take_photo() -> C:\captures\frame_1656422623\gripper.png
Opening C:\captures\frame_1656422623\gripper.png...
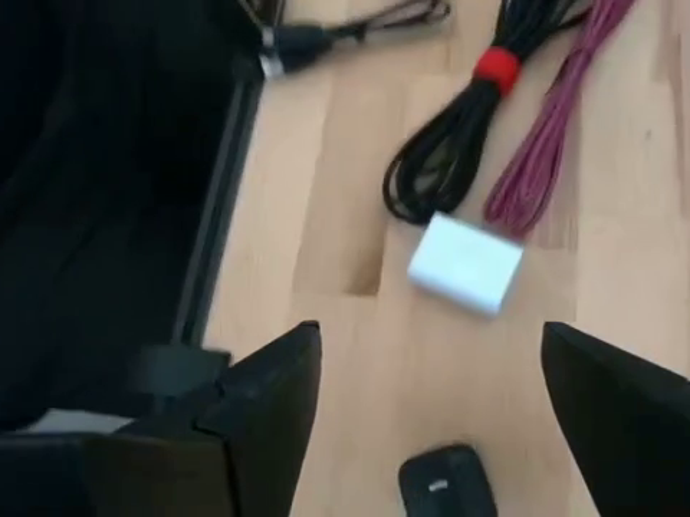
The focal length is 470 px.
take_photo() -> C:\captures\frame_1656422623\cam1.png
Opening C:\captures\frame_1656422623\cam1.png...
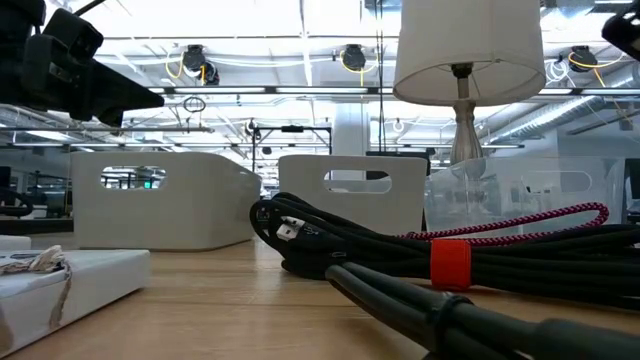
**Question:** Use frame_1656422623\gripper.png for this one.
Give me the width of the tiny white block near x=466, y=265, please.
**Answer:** 44 mm

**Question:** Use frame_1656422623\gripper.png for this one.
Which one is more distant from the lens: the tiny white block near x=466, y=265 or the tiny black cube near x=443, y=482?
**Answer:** The tiny white block

